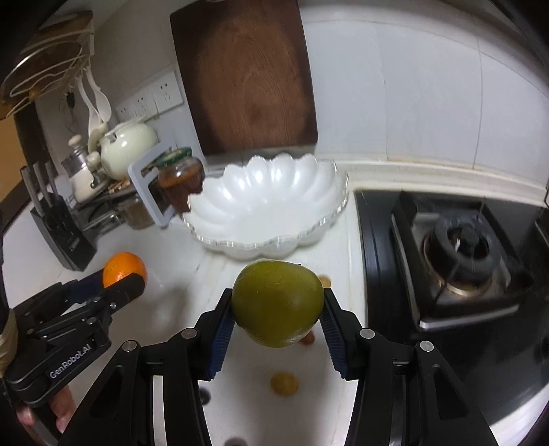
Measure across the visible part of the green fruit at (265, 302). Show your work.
True span ≈ 4.4 cm
Opposite edges: (231, 297), (321, 311)
Span in pixels = sqrt((321 - 231)^2 + (311 - 297)^2) = 91 px
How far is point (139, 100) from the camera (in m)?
0.385
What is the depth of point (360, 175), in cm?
43.2
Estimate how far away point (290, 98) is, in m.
0.336
